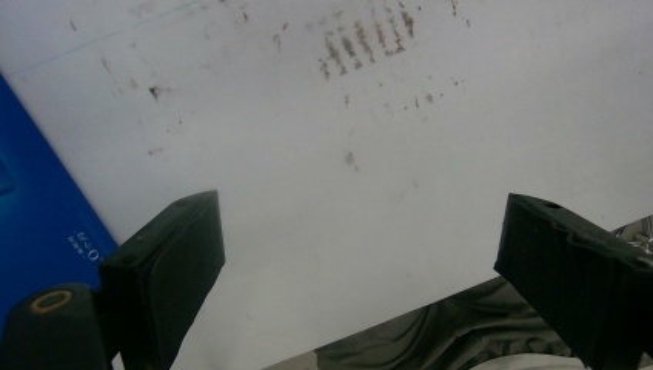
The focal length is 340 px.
Measure point (439,332) to point (419,218), straight line. (in centimetres)
Answer: 28.0 cm
What's the depth of point (68,219) in this frame in centimetres?
Answer: 21.6 cm
Point (419,218) — depth in centimetres?
Answer: 28.4 cm
How far back is point (242,79) relative to point (558,292), as seen by the camera in centimetres?
Answer: 15.6 cm
Give the depth of point (439,332) relative to the camera. (in centimetres)
Answer: 47.9 cm
Find out if point (227,40) is farther than 30 cm from the camera
Yes or no?
Answer: no
What's the distance from my viewpoint to point (307,30) in centimetres?
Answer: 22.5 cm
What is the Euclidean distance between point (558,292) and point (68,219) in centimetres?
Answer: 26.2 cm
